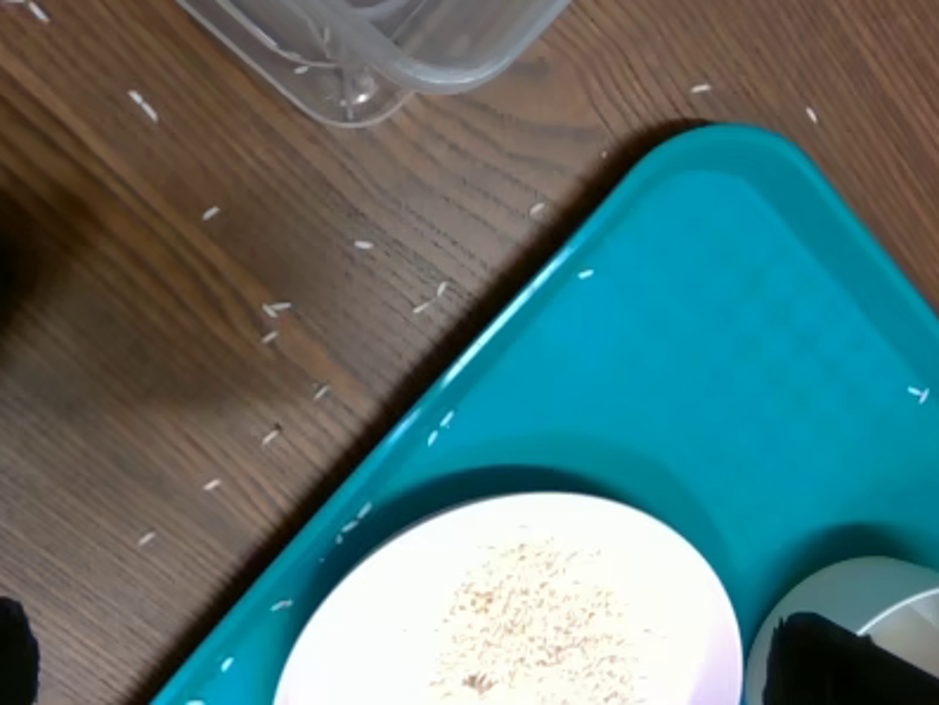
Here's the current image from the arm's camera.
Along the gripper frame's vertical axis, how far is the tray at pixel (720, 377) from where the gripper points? It's 6.0 centimetres down in the gripper's frame.
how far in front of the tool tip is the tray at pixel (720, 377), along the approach Approx. 19.5 centimetres.
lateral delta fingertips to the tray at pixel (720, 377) Maybe 12.2 centimetres to the right.
